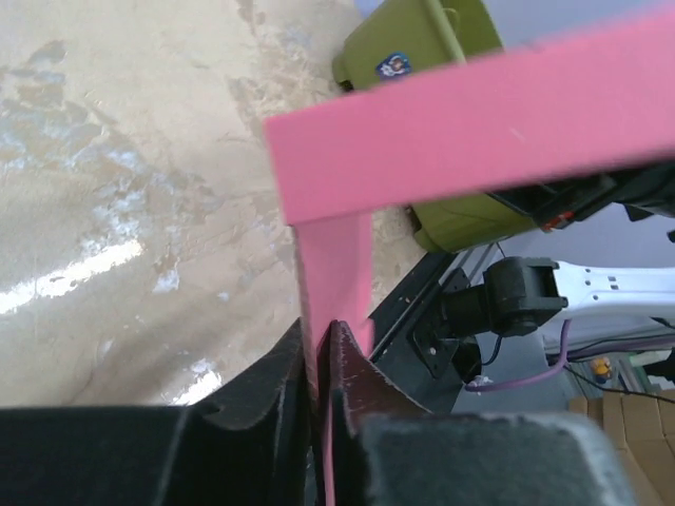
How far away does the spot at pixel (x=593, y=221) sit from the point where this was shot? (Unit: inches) 27.7 inches
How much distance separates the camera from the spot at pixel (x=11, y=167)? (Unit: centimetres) 25.9 centimetres
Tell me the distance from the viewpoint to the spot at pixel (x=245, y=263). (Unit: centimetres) 36.8 centimetres
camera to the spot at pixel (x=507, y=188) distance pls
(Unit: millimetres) 264 millimetres
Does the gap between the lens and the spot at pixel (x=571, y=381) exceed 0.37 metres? Yes
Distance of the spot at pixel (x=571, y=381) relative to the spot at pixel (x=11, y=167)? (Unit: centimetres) 96.0 centimetres
